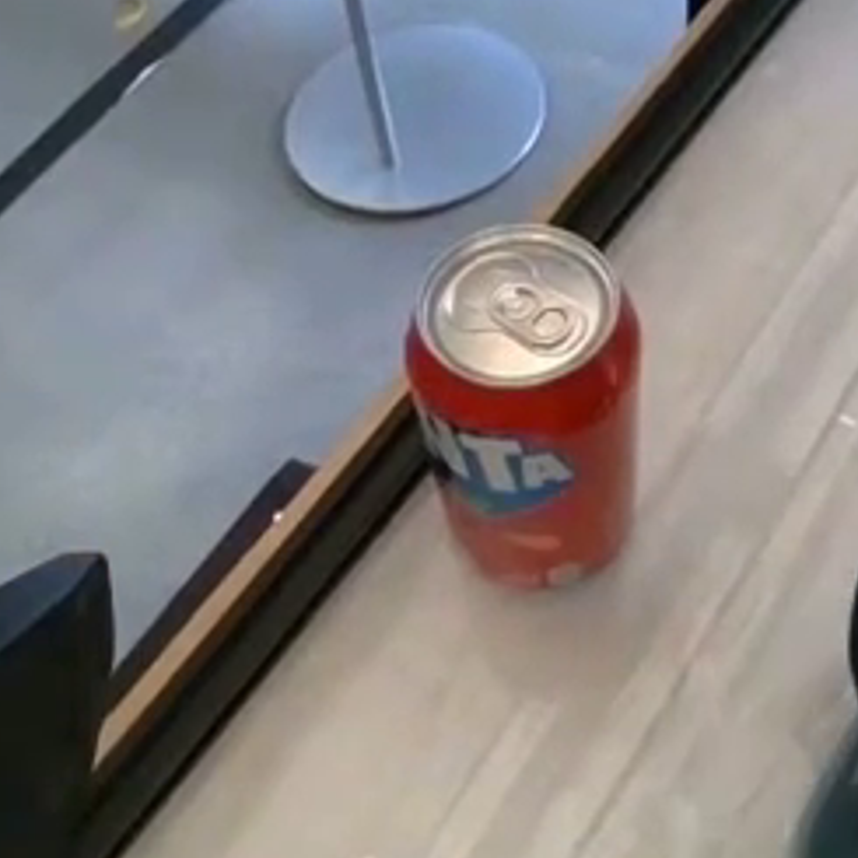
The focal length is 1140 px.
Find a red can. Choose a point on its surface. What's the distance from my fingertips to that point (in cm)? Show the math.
Where the fingertips would meet: at (451, 615), depth ≈ 11.0 cm
Red can: at (527, 323), depth ≈ 30.6 cm
Ahead = object depth − fingertip depth = 30.6 − 11.0 = 19.6 cm
Right of the fingertips ≈ 3.9 cm
Down from the fingertips ≈ -4.4 cm
Distance = √(ahead² + right² + down²) = √(19.6² + 3.9² + (-4.4)²) = 20.5 cm
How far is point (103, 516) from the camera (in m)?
1.554
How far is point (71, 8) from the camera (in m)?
2.243
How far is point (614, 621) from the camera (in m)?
0.386
